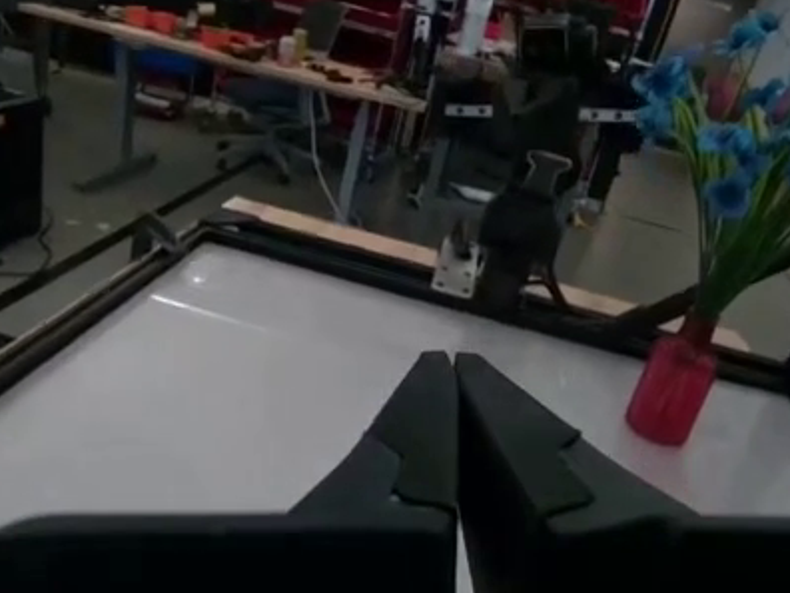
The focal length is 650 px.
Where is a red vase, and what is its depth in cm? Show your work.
Pixel: (675, 386)
Edge pixels: (651, 441), (701, 319)
Apparent size = sqrt((701 - 651)**2 + (441 - 319)**2) = 132 px
Physical size ~ 12.5 cm
Distance = focal length * physical size / apparent size = 650 * 12.5 / 132 = 61.6 cm
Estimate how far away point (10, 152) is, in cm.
235.9
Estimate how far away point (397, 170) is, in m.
4.402
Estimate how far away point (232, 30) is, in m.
3.123
